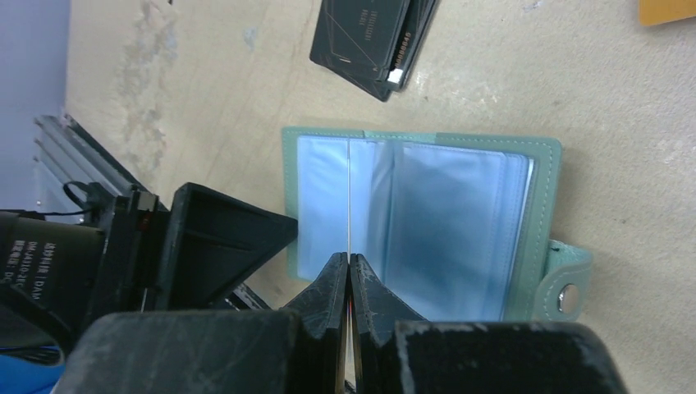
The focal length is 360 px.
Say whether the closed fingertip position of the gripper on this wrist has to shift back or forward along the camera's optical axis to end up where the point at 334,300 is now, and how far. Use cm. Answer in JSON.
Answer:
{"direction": "back", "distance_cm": 5.8}

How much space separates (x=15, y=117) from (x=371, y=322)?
65.5cm

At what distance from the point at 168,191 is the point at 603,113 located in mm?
348

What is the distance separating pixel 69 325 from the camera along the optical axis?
153 millimetres

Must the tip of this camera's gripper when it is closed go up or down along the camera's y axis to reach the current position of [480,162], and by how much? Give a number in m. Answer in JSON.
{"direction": "up", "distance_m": 0.043}

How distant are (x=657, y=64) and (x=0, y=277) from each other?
26.8 centimetres

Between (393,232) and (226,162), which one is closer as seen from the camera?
(393,232)

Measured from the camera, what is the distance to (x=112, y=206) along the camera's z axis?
17.0cm

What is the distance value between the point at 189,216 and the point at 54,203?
0.509 meters

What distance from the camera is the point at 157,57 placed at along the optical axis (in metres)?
0.330

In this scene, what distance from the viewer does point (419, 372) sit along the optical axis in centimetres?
3.0

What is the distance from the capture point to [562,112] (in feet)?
0.501

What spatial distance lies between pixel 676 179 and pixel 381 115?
134 mm

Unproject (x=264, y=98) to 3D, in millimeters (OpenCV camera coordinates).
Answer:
(-65, -75, 255)

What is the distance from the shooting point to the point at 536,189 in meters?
0.139

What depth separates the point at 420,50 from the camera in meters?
0.186

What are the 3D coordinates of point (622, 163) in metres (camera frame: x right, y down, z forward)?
(0.108, -0.016, 0.143)

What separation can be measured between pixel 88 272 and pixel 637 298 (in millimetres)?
237

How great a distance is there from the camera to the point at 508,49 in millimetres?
162

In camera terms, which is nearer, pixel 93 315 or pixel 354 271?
pixel 354 271

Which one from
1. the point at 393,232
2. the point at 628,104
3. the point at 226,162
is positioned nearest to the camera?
the point at 628,104

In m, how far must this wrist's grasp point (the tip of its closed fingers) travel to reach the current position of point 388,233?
0.053

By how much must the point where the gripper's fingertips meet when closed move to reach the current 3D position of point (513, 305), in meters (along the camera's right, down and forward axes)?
(0.071, 0.019, 0.006)

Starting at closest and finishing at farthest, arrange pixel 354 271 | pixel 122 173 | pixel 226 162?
pixel 354 271 < pixel 226 162 < pixel 122 173

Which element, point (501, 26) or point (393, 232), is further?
point (393, 232)

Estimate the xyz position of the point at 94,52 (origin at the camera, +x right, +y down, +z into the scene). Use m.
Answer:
(-0.299, -0.172, 0.405)

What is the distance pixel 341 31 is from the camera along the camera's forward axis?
20.0 centimetres
